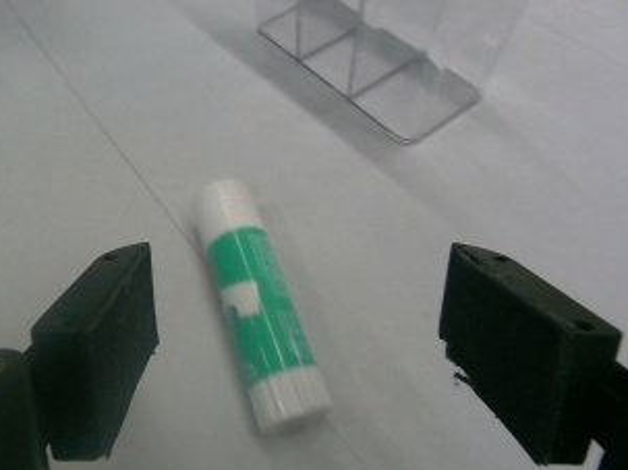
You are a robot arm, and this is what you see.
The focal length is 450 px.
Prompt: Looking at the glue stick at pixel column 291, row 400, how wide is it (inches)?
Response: Maybe 0.9 inches.

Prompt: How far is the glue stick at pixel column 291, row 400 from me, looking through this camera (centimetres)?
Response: Its depth is about 13.9 centimetres.

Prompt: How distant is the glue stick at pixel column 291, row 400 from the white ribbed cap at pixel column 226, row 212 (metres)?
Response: Around 0.073 metres, point to point.

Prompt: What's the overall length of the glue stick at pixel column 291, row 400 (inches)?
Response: I'd guess 3.7 inches.

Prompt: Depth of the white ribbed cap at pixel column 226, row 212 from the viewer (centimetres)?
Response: Estimated at 17.3 centimetres.

